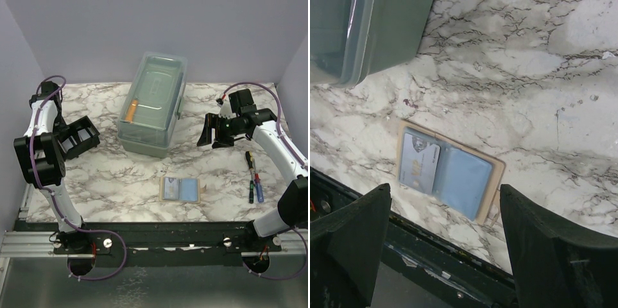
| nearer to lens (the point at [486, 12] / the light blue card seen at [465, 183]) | The point at [486, 12] |
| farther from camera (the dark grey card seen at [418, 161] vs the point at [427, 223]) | The point at [427, 223] |
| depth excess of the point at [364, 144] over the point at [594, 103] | 17.2 cm |
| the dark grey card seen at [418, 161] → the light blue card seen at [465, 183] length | 7.3 cm |
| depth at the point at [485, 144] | 31.2 cm |
